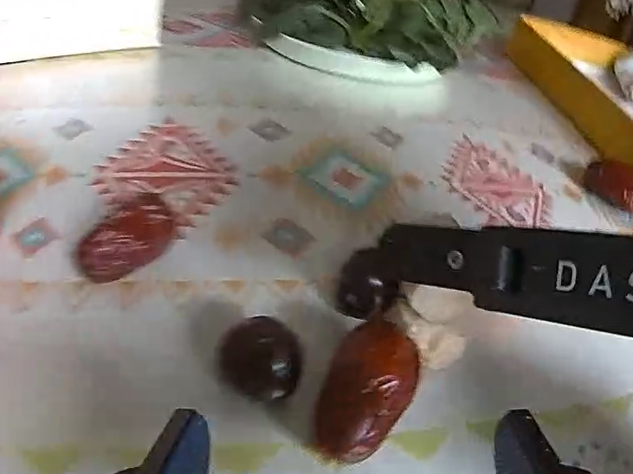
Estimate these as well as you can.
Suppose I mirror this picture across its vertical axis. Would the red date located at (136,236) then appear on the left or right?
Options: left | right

right

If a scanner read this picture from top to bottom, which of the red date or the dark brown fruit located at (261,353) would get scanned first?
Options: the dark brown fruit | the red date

the red date

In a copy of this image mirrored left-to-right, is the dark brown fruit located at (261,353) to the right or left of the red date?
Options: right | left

left

